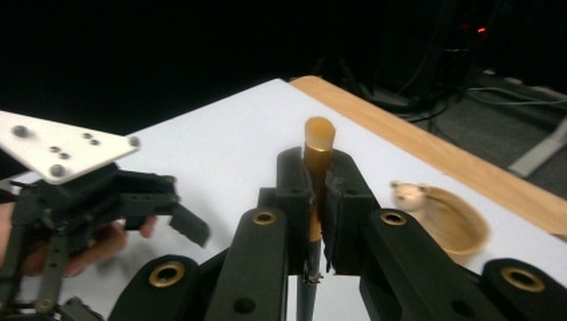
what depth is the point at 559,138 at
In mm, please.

It's about 1336mm away.

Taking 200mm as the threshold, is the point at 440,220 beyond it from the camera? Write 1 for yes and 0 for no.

1

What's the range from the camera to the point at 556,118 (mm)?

Roughly 1530mm.

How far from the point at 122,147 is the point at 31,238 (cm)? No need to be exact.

Just about 9cm.

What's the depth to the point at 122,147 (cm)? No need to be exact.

Close to 21cm.

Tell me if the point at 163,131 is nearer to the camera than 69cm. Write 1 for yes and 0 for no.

1

